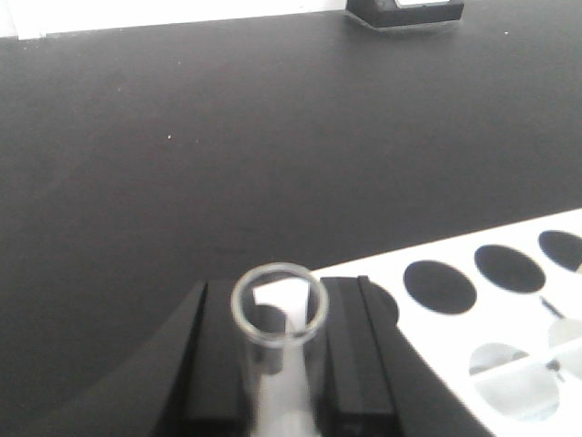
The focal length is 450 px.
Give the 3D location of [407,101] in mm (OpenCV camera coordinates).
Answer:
(120, -120, 467)

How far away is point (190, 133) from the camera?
15.62 inches

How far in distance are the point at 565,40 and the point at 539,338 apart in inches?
25.13

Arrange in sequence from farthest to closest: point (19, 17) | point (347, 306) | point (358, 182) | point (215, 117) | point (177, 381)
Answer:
point (19, 17), point (215, 117), point (358, 182), point (347, 306), point (177, 381)

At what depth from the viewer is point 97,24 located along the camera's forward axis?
56.7 centimetres

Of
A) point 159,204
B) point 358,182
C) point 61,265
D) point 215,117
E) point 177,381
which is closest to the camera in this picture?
point 177,381

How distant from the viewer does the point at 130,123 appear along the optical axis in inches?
15.93

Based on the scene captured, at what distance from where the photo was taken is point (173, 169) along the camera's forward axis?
0.356 meters

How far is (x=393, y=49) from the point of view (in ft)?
1.889

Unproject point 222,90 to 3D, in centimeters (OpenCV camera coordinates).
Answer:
(-7.0, -13.2, 46.4)

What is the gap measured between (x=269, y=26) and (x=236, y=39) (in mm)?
69

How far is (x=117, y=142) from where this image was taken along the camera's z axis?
381 millimetres

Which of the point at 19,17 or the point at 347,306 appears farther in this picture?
the point at 19,17

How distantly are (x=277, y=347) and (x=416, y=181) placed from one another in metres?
0.301

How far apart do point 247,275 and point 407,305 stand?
7.8 cm

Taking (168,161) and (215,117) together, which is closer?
(168,161)

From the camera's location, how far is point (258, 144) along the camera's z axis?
390 millimetres

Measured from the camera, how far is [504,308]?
15.2cm

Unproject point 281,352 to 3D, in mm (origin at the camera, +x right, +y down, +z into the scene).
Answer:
(-2, 24, 84)

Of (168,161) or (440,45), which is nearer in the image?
(168,161)

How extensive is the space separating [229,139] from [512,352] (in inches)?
11.85

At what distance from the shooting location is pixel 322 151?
387 millimetres

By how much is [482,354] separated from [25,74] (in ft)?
1.655
